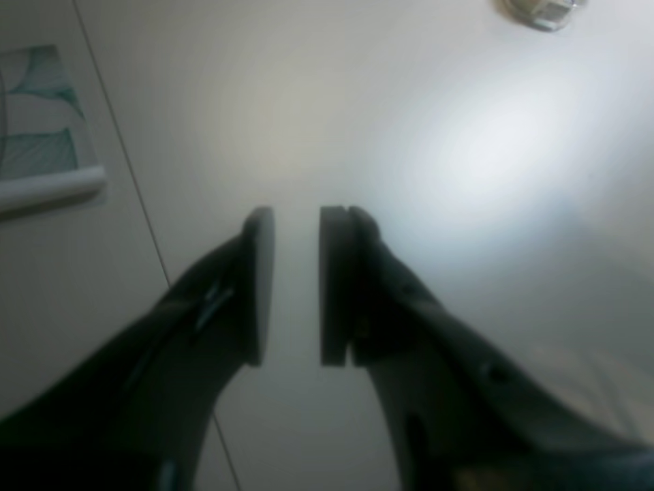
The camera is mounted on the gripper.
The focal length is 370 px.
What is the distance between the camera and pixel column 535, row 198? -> about 12.3in
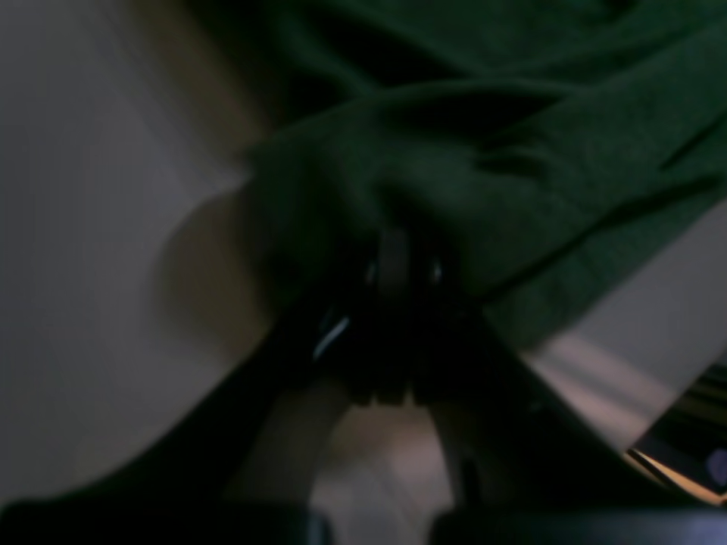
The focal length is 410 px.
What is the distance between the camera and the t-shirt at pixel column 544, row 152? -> about 5.3in
